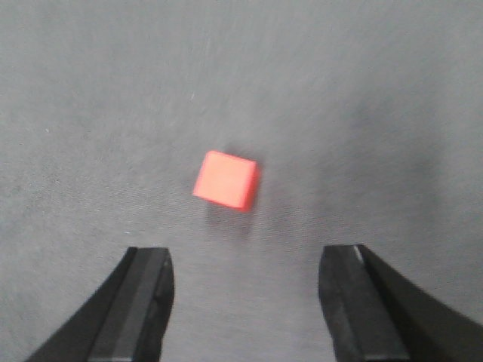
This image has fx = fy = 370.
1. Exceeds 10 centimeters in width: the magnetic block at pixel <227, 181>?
no
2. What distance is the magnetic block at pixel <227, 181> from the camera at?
26.3 centimeters
